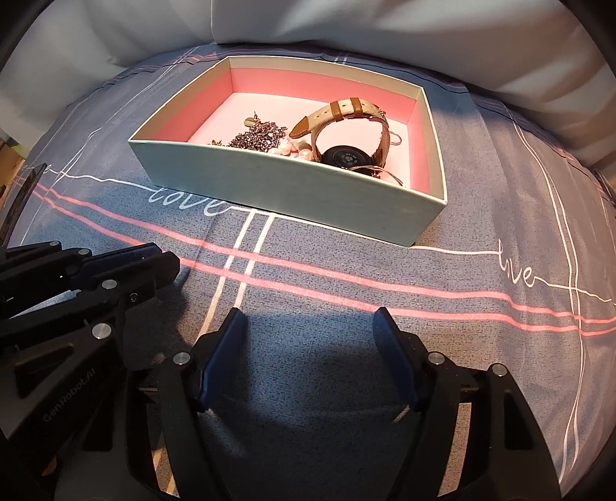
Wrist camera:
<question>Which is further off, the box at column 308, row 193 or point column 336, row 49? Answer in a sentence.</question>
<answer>Point column 336, row 49 is the more distant one.</answer>
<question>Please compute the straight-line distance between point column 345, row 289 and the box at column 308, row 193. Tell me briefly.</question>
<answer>Straight line: 5.6 cm.</answer>
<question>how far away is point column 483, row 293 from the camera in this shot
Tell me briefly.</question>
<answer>Roughly 11.6 cm.</answer>
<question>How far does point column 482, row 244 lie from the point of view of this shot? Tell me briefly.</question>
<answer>Around 13.3 cm.</answer>
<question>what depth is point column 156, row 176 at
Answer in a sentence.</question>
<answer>That's 14.6 cm.</answer>
